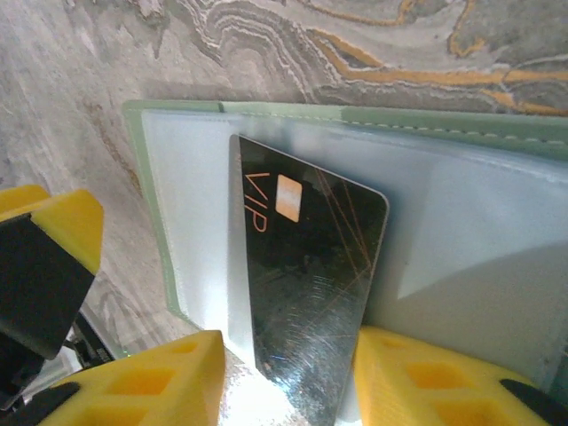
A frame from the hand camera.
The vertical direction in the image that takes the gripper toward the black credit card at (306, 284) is up.
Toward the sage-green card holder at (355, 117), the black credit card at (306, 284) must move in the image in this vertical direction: up.
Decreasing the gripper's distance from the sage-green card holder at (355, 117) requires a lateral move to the right.
